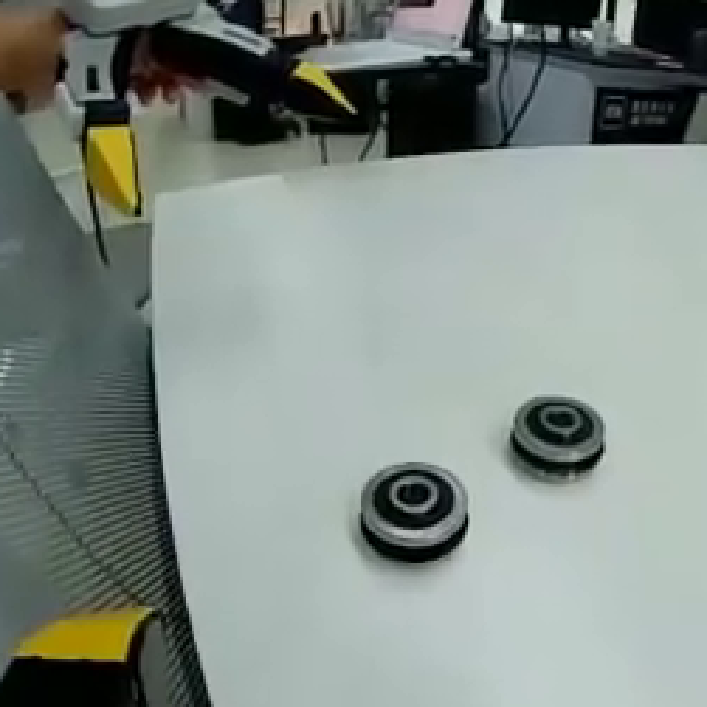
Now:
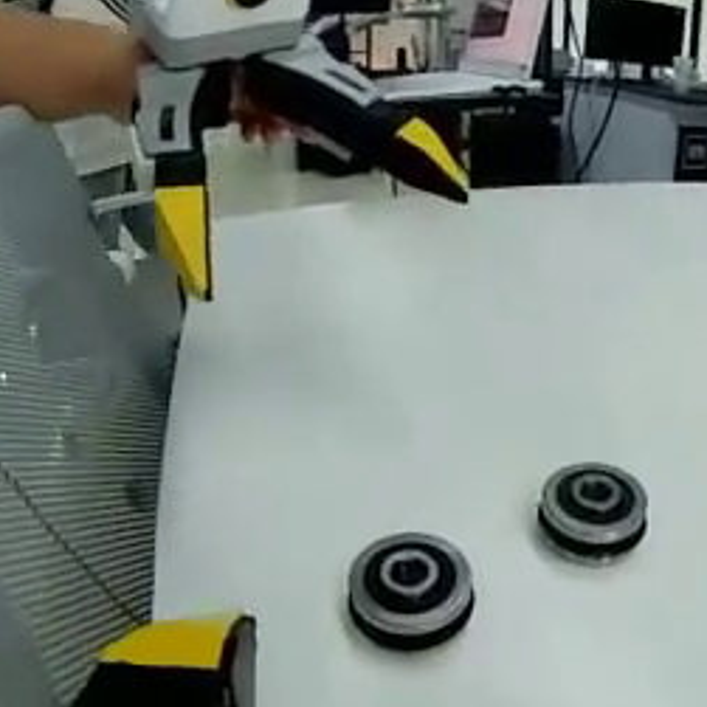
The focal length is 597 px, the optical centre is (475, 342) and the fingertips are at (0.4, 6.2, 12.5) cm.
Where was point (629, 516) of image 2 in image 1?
[589, 439]
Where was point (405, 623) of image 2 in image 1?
[413, 538]
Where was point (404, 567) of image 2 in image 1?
[408, 490]
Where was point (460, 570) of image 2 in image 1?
[457, 492]
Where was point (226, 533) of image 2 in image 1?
[230, 472]
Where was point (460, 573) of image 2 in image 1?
[457, 494]
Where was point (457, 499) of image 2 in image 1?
[435, 428]
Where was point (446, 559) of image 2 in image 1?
[444, 483]
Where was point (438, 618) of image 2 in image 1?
[440, 532]
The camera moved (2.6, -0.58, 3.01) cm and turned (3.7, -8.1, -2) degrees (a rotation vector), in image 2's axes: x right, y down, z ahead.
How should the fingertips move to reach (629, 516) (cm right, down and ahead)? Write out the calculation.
Match in image 1: (589, 439)
Lens distortion: too large to triangulate
Estimated depth ≈ 21.4 cm
Right of the camera ≈ 5.8 cm
Down from the camera ≈ 6.6 cm
From the fingertips = (right, down, depth) − fingertips = (5.8, 6.6, 21.4) − (0.4, 6.2, 12.5) = (5.4, 0.4, 8.9) cm
Would closing now pinch that exact spot? no
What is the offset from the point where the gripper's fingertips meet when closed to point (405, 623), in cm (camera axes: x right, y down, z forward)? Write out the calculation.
Match in image 1: (413, 538)
Lens distortion: noticeable, but triangulation still works here
With the camera's turn undone = (413, 538) rotated by (-3.7, 8.1, 2) degrees = (490, 580)
Disparity in x = 490 − 405 = 85 px
Pixels from centre = 490 − 475 = 15 px
Depth = (focal length × move right − pixels from centre × move ahead) ÷ disparity = (597 × 2.6 − 15 × 3.01) ÷ 85 = (1552.2 − 45.15) ÷ 85 = 1507.05 ÷ 85 = 17.7 cm
Right of the camera ≈ -2.3 cm
Down from the camera ≈ 9.1 cm
From the fingertips = (right, down, depth) − fingertips = (-2.3, 9.1, 17.7) − (0.4, 6.2, 12.5) = (-2.7, 2.9, 5.2) cm
Would closing now pinch that exact spot? no
